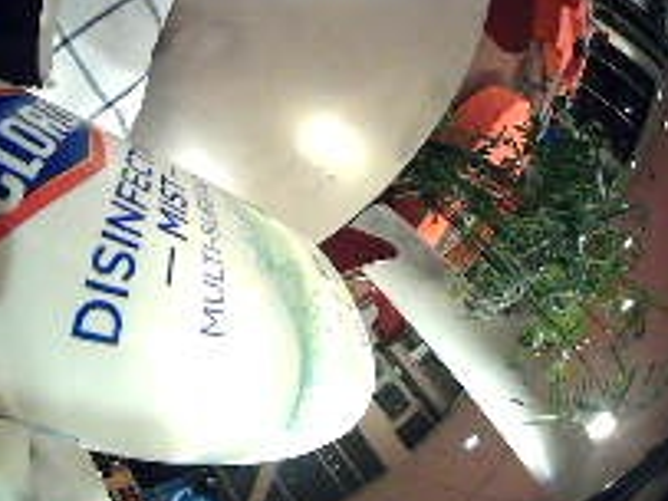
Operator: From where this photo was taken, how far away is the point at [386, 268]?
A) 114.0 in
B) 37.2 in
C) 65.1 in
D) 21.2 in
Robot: C) 65.1 in
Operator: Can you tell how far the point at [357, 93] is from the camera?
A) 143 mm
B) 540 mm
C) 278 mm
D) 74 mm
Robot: C) 278 mm
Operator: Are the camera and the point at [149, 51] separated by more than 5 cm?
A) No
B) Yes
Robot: B) Yes
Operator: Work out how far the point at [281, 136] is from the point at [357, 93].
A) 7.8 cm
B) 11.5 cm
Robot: B) 11.5 cm
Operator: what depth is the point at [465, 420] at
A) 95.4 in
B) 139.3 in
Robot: B) 139.3 in
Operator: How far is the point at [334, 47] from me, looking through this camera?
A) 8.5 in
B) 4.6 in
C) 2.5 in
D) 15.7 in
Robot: A) 8.5 in
